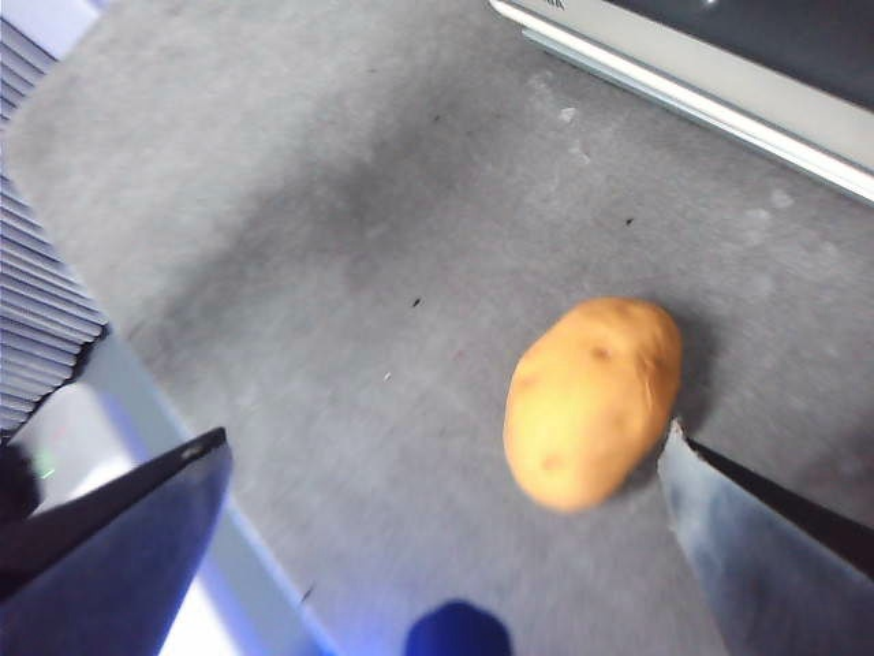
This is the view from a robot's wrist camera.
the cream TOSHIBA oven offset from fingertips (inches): 5.1 right, 3.0 up and 5.8 forward
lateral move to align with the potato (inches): 2.3 right
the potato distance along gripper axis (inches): 3.9
